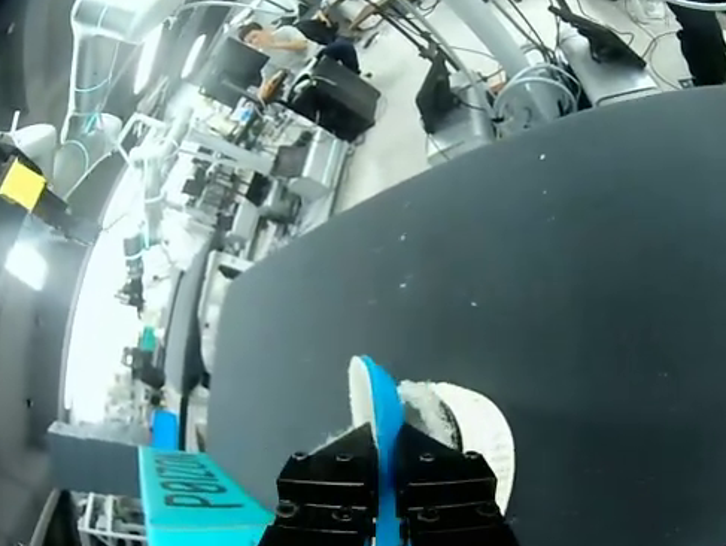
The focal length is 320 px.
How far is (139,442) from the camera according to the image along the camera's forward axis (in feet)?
3.970

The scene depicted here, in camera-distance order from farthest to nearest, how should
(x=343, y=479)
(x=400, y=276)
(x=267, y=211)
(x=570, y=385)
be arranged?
(x=267, y=211) → (x=400, y=276) → (x=570, y=385) → (x=343, y=479)

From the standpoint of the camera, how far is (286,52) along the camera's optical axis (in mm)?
2151

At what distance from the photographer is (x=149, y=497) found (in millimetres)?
236

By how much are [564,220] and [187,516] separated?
424mm

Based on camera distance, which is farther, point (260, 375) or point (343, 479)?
point (260, 375)

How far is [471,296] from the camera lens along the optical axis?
0.186 metres

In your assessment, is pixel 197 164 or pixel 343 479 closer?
pixel 343 479

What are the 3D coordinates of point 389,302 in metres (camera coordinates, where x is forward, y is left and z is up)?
(0.241, -0.021, -0.022)

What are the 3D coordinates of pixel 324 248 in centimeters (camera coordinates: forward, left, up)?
(35.7, 4.4, 2.8)

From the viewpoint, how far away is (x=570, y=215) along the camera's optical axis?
149 millimetres

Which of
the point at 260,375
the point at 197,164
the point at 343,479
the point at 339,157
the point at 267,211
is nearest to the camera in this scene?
the point at 343,479

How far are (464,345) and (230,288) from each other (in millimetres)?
603

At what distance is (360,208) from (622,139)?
0.825ft

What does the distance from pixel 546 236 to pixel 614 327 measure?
0.066 meters

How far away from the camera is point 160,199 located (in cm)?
120.3

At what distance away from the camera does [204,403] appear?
1148 millimetres

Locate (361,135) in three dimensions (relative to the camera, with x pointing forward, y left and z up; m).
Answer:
(2.158, 0.024, 1.015)

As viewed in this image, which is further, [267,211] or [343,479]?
[267,211]

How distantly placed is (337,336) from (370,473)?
0.208 meters

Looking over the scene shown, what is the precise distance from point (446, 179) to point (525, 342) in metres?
0.144

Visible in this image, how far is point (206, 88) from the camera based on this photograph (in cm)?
177.9

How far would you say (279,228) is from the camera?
2489 millimetres
